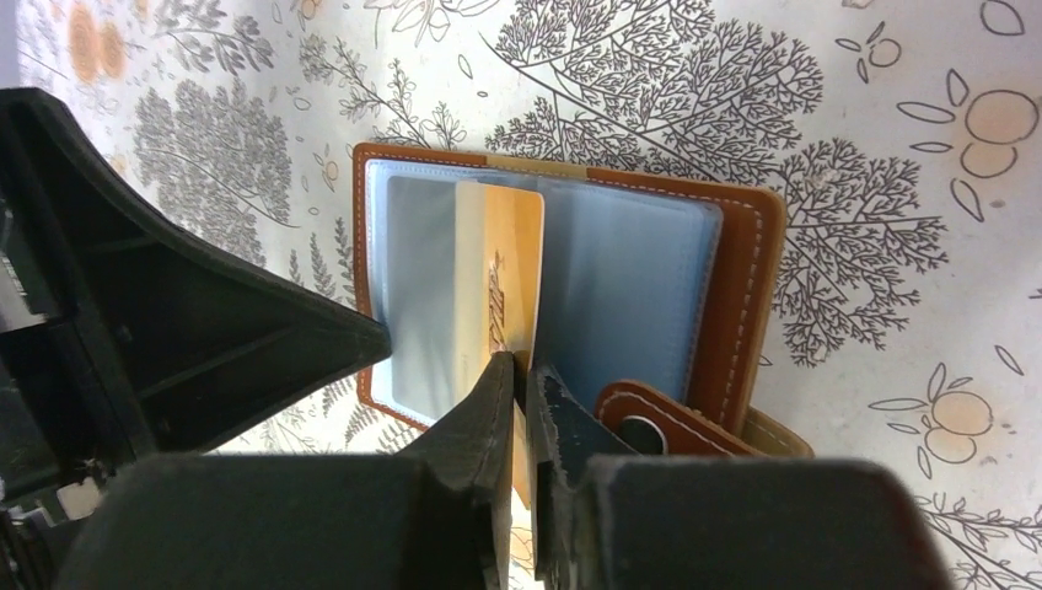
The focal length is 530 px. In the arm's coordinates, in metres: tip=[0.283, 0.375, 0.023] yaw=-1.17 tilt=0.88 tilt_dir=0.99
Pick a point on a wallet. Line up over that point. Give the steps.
Wallet: pixel (660, 245)
Spot straight below the gripper: (523, 366)
Gap right in the image ≈ 0.039 m
Gap up in the image ≈ 0.036 m
Image right, in the arm's axes = (cos(yaw), sin(yaw)) = (cos(-1.17), sin(-1.17)) = (0.390, -0.921)
Image up, in the arm's axes = (-sin(yaw), cos(yaw)) = (0.921, 0.390)
Move = gap right × image right + gap up × image up = 0.039 × (0.390, -0.921) + 0.036 × (0.921, 0.390) = (0.048, -0.022) m
Target = tip + move = (0.283, 0.375) + (0.048, -0.022) = (0.331, 0.353) m
Length of the move = √(0.048² + (-0.022)²) = 0.053 m
Lined up before the move (within 0.02 m)? 0.053 ≥ 0.02, so no
